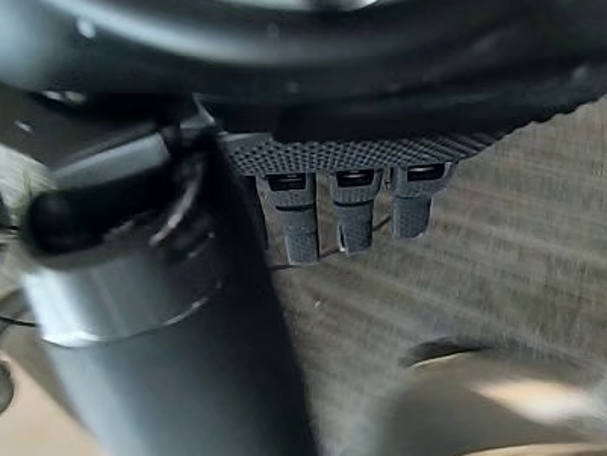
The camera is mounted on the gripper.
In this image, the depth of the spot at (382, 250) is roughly 64.8 cm.
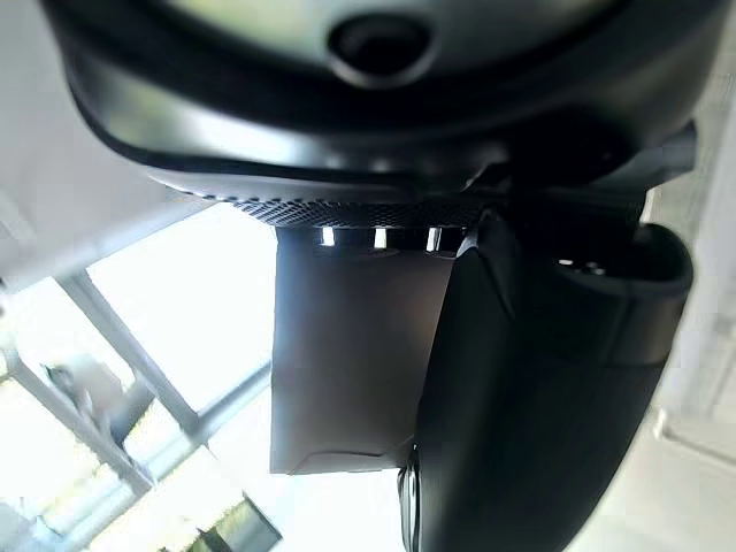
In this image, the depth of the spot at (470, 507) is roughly 6.4 cm.
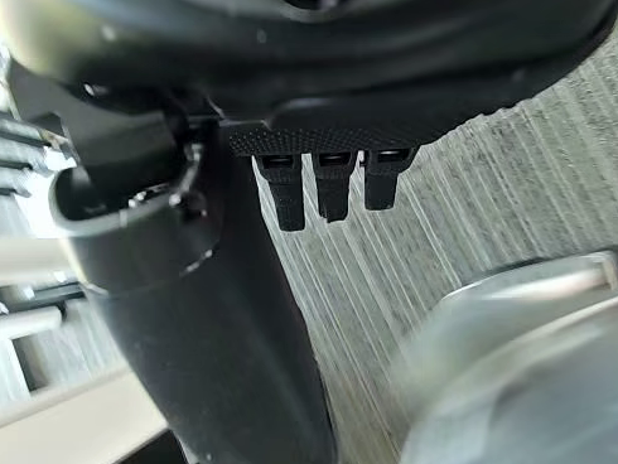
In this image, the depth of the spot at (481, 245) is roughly 58.1 cm.
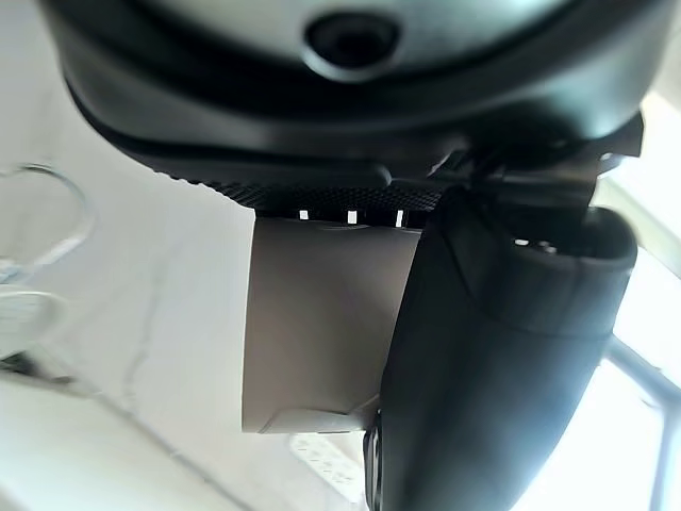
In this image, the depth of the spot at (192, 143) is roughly 5.3 cm.
